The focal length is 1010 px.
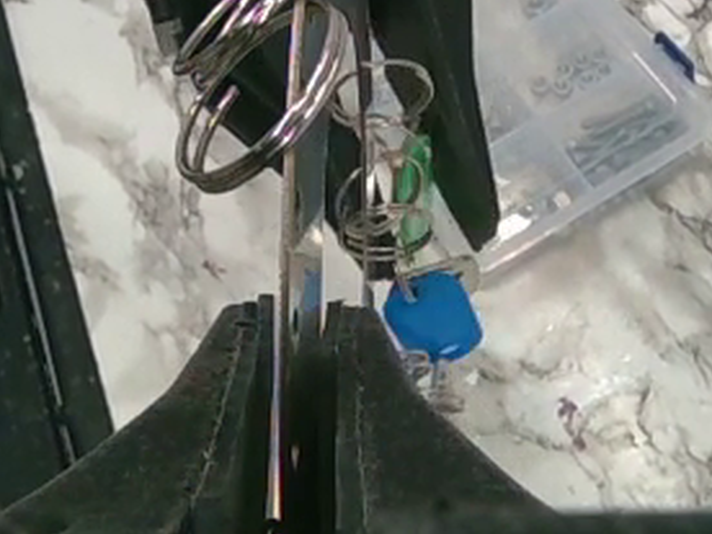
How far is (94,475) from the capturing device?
85mm

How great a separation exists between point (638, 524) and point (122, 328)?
53.1cm

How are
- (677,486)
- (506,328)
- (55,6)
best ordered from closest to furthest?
(677,486)
(506,328)
(55,6)

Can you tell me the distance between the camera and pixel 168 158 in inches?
22.94

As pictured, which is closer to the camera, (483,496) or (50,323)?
(483,496)

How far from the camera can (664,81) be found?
477mm

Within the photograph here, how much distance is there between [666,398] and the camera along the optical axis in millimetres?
456

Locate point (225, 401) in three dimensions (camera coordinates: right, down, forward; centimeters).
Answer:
(-1.3, 1.3, 10.3)

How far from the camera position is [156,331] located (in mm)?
540

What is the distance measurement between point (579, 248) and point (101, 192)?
10.81 inches

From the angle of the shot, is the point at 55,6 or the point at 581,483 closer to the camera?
the point at 581,483

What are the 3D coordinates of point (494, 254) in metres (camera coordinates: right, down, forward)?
(0.063, -0.006, 0.468)

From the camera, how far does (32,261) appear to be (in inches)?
23.11

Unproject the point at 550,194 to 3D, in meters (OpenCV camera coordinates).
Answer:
(0.092, -0.034, 0.476)

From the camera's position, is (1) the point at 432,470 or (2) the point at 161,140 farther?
(2) the point at 161,140

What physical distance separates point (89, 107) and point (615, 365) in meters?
0.35

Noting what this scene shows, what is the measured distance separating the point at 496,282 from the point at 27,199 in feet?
0.95

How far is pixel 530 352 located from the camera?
0.48 metres

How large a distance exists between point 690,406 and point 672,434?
1.5 centimetres

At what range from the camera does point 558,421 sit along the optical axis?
0.47 meters

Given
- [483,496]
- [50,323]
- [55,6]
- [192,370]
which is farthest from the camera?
[55,6]

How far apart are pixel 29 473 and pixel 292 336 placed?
0.44 m

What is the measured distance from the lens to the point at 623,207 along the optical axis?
19.55 inches
